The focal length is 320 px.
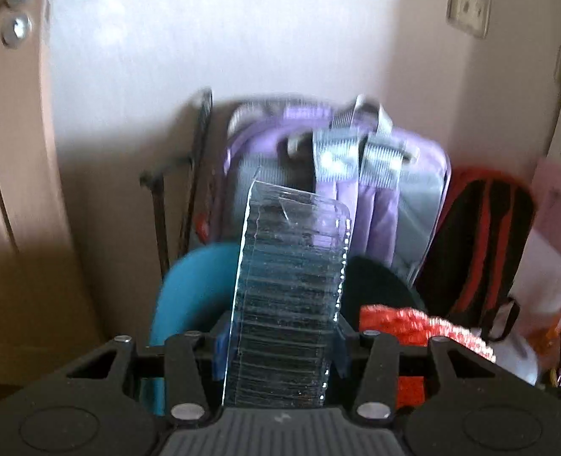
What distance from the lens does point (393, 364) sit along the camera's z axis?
0.076m

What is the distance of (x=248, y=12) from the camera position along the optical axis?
0.402 metres

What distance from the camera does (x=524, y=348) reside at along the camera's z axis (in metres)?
0.661

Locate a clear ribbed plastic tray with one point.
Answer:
(291, 291)

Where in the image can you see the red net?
(415, 324)

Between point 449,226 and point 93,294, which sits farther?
point 93,294

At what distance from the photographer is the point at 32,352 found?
2.032ft

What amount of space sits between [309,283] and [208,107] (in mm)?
427

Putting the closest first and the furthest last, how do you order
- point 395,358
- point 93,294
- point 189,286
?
point 395,358 → point 189,286 → point 93,294

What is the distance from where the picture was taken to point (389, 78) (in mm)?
454

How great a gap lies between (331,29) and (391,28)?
9.9cm

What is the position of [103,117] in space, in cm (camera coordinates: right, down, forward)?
(-30.9, -19.8, 47.2)

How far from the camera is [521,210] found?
49.4 cm

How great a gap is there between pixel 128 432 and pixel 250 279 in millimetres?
79

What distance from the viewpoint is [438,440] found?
0.151ft

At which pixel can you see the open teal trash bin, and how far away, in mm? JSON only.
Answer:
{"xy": [189, 286], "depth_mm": 274}

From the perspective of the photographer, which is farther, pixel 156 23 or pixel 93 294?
pixel 93 294

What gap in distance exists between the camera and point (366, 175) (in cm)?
32.4

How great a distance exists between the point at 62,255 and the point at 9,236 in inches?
4.86

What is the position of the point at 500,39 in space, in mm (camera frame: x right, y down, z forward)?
(397, -350, 397)
